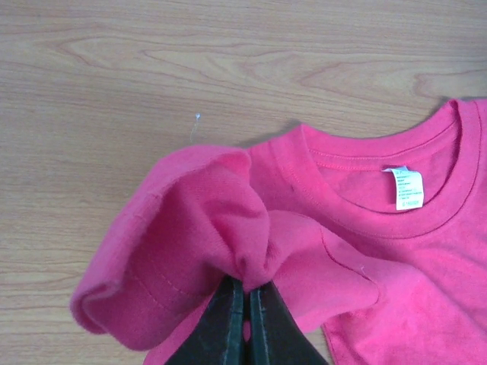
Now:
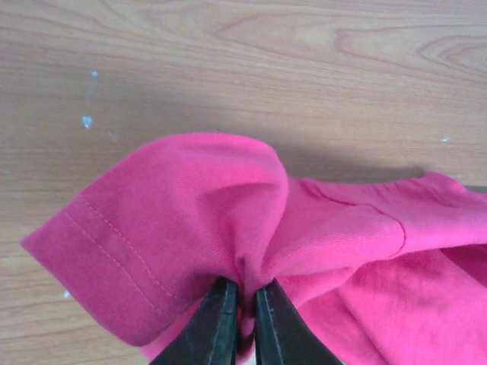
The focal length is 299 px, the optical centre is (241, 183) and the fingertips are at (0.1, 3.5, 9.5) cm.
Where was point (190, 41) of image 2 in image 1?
[278, 88]
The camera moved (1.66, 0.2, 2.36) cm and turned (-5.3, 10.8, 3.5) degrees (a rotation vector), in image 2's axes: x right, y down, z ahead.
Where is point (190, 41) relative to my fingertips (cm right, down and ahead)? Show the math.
In image 1: (278, 88)
Lens distortion: small
With the camera's turn undone = (278, 88) rotated by (5.3, -10.8, -3.5) degrees = (215, 56)
Disparity in x = 215 - 190 = 25 px
Pixels from centre = 215 - 241 = -26 px
Depth = (focal length * move right - pixels from centre * move ahead) / disparity = (299 * 1.66 - (-26) * 2.36) / 25 = (496.34 - (-61.36)) / 25 = 557.7 / 25 = 22.3 cm
Right of the camera = (x - centre x) * depth / focal length = (190 - 241) * 22.3 / 299 = -3.8 cm
Down from the camera = (y - centre y) * depth / focal length = (41 - 183) * 22.3 / 299 = -10.6 cm
Offset = (right, down, depth) - fingertips = (-3.8, -10.6, 22.3) - (0.1, 3.5, 9.5) = (-3.9, -14.1, 12.8) cm
Is that point where the fingertips would close? no
